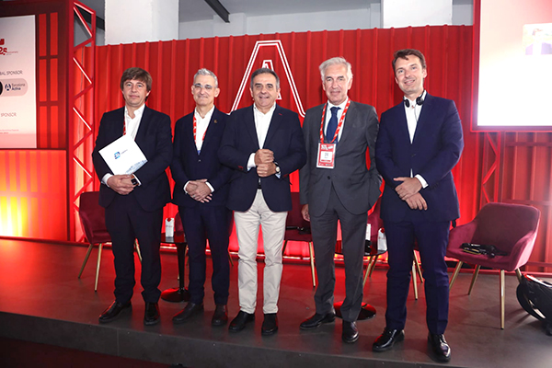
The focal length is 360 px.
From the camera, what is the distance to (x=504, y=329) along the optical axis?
263 centimetres

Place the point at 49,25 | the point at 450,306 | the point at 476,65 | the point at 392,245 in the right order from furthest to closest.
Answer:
the point at 49,25, the point at 476,65, the point at 450,306, the point at 392,245

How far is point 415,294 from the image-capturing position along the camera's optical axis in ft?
10.8

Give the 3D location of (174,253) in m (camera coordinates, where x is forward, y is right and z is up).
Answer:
(4.85, -1.35, -0.93)

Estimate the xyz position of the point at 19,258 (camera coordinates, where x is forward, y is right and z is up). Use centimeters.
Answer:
(443, -311, -91)

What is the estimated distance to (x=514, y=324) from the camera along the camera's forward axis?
274 centimetres

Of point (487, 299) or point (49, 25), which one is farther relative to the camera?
point (49, 25)

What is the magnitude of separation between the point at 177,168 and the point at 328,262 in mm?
1261

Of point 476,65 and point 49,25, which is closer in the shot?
point 476,65

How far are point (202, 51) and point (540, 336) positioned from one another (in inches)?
180

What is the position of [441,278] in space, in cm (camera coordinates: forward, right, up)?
(217, 98, -56)

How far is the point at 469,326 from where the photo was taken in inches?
105

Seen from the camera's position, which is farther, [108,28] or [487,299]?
[108,28]

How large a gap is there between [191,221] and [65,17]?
4327mm

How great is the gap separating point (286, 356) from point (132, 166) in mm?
1587

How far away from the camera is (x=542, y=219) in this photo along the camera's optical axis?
4.04 meters

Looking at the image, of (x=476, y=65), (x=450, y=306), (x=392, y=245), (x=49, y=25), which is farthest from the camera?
(x=49, y=25)

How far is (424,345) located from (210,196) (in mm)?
1697

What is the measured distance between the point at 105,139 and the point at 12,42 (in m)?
4.13

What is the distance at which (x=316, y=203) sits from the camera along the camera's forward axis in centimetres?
241

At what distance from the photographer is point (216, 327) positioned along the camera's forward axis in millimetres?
2498

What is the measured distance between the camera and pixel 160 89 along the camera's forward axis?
197 inches

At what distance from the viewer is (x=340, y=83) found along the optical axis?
2.34 meters
